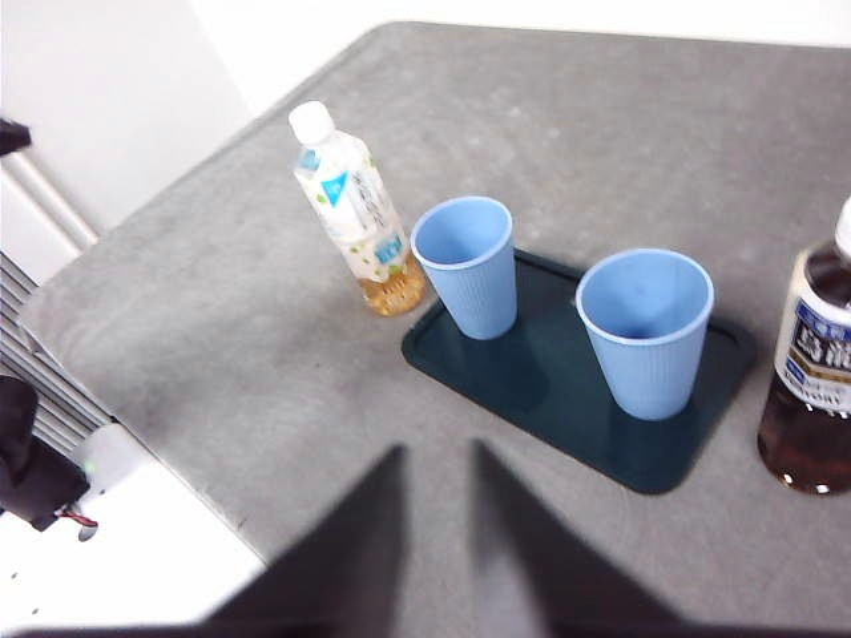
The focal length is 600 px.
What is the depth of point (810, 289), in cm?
28.7
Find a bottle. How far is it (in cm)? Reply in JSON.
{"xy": [335, 169], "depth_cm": 48.4}
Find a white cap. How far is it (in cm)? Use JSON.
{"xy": [311, 122], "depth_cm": 47.2}
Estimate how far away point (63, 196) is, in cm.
137.1
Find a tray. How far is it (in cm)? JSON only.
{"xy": [536, 375], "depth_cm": 49.8}
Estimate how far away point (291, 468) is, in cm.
51.2
